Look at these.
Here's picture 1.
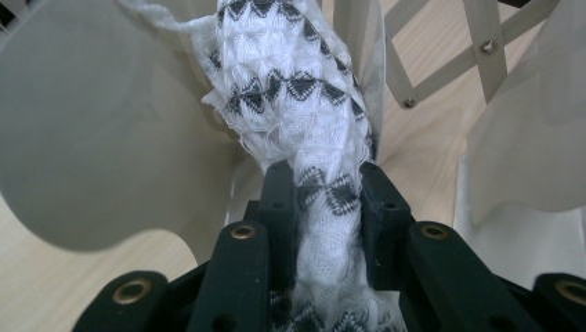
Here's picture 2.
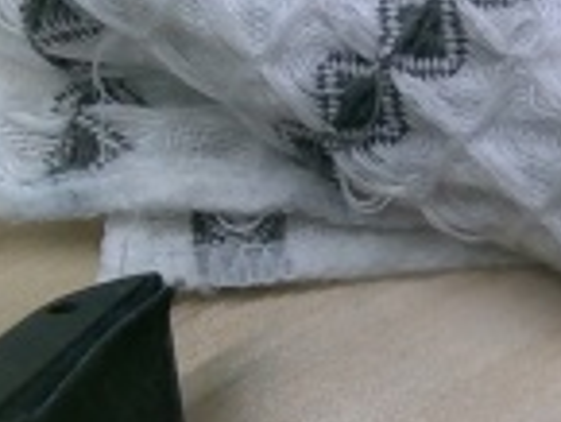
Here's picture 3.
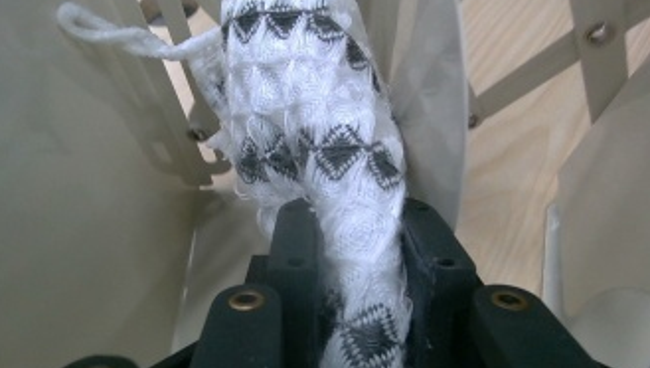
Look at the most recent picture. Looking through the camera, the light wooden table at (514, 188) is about 9.4 inches away.
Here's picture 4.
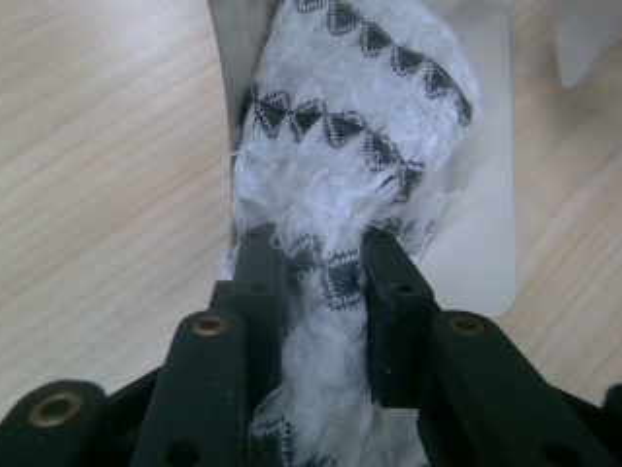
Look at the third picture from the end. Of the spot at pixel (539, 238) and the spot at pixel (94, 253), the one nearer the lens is the spot at pixel (539, 238).
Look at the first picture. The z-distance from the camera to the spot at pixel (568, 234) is 8.4 inches.
